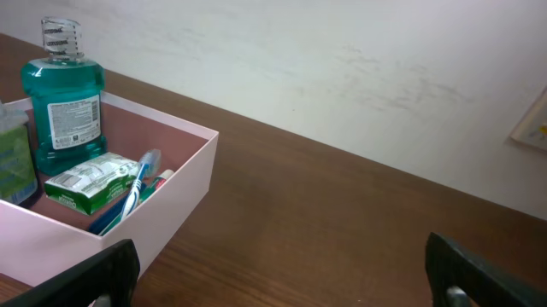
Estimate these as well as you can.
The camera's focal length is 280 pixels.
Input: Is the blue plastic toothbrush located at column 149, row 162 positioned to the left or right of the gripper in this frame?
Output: left
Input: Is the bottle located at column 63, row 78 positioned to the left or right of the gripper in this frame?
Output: left
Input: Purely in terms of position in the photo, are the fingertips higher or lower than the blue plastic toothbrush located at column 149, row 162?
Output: Lower
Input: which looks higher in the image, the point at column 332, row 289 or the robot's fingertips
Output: The robot's fingertips
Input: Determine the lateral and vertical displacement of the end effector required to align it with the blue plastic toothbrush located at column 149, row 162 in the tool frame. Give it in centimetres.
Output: 15.2 left, 8.1 down
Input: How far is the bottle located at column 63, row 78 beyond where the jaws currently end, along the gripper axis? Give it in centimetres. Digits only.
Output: 21.8
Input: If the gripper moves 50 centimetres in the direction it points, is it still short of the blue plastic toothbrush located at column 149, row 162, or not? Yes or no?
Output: No
